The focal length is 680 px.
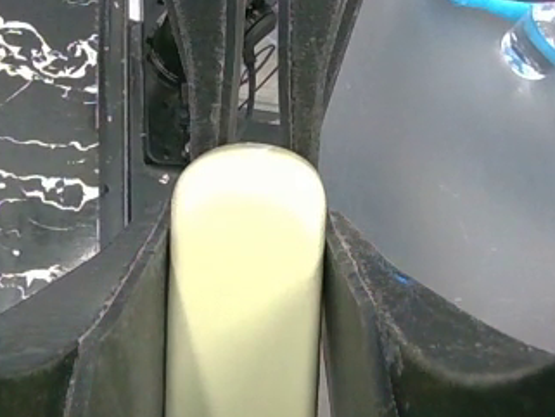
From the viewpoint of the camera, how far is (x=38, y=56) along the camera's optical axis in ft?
1.62

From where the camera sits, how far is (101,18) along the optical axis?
0.53m

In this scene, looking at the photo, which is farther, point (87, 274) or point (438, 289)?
point (438, 289)

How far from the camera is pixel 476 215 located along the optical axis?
24.80 inches

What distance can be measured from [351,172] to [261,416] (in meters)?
0.46

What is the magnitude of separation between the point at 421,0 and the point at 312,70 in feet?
2.09

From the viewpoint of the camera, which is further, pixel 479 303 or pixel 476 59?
pixel 476 59

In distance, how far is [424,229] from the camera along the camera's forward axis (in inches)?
23.44

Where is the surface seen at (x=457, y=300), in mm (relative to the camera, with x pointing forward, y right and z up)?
(583, 150, -76)

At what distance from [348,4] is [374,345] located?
0.244ft

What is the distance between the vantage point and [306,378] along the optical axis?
0.13m

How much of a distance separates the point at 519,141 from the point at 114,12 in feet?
1.39

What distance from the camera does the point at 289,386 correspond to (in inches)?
5.03

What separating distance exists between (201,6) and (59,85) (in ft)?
1.32

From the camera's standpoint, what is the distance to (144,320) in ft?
0.33

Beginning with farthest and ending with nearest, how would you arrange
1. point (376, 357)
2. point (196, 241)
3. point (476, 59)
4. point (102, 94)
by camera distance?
point (476, 59) > point (102, 94) > point (196, 241) > point (376, 357)

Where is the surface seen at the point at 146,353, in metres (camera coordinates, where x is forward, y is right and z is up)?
(0.103, -0.020, -0.021)

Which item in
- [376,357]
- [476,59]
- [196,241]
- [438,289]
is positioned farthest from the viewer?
[476,59]

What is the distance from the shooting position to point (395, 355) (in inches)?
2.85

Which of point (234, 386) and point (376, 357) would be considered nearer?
point (376, 357)

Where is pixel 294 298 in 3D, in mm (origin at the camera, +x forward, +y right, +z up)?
(121, 3, -15)

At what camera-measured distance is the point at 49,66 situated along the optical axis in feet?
1.63

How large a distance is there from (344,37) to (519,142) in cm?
61.1
